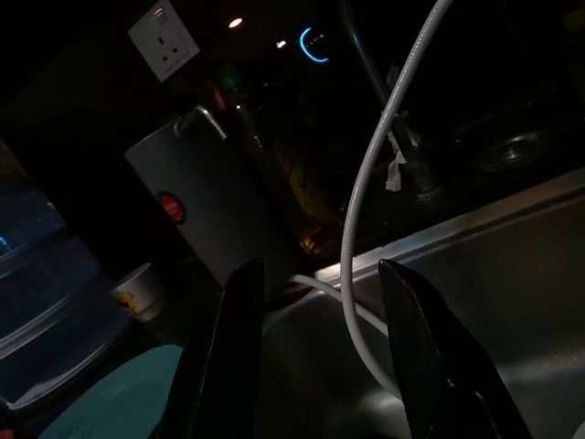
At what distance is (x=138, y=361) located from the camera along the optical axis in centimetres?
44.4

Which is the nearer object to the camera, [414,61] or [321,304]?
[414,61]

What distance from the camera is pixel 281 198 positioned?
463 millimetres

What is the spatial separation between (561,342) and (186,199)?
43.8cm

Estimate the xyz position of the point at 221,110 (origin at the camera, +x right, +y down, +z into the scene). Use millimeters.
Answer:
(-92, -133, 469)

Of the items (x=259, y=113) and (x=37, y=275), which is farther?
(x=37, y=275)

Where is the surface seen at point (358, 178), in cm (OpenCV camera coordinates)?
(5.9, -3.2, 33.6)

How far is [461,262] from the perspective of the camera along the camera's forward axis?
1.299 ft

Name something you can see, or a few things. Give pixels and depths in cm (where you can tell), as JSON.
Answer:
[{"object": "wall socket", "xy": [164, 38], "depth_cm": 50.2}, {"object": "white hose", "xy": [357, 191], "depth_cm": 33.5}, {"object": "grey water filter jug", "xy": [214, 207]}]

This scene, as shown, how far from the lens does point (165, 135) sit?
400 millimetres

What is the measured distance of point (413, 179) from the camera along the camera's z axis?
0.436 meters

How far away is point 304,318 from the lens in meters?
0.452

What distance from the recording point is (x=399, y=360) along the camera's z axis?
8.5 centimetres

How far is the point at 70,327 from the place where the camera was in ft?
1.873

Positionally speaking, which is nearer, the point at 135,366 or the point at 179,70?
the point at 135,366

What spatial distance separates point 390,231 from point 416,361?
0.375m

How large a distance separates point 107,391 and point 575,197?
54.7 centimetres

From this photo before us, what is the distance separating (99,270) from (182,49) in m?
0.399
